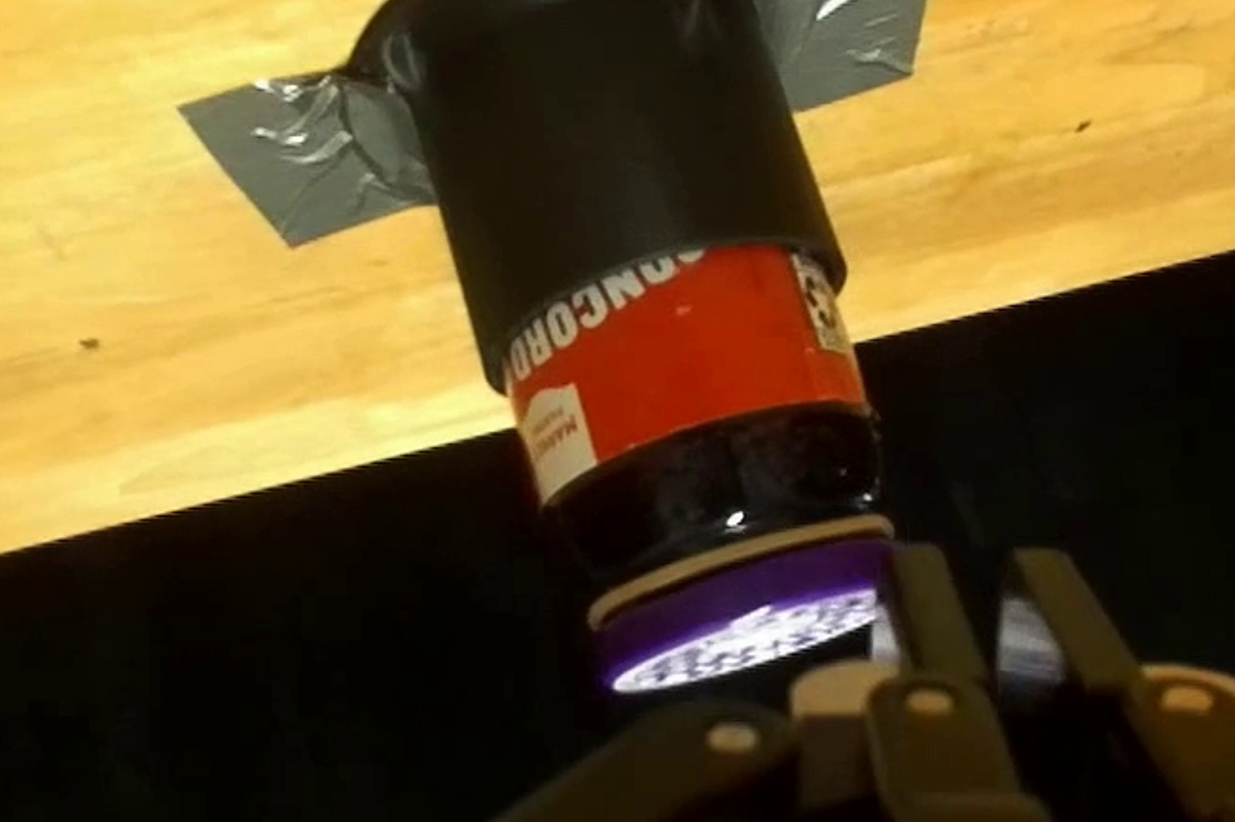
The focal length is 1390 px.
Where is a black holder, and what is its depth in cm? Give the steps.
Position in the image: (569, 42)
Opposite edges: (434, 184), (775, 71)
Apparent size = √((775 - 434)² + (184 - 71)²) = 359 px
True size ≈ 7.3 cm
Depth = focal length · true size / apparent size = 1390 · 7.3 / 359 = 28.3 cm
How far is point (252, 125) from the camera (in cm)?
29.8
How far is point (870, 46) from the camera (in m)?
0.350
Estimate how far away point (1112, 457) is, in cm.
87.2
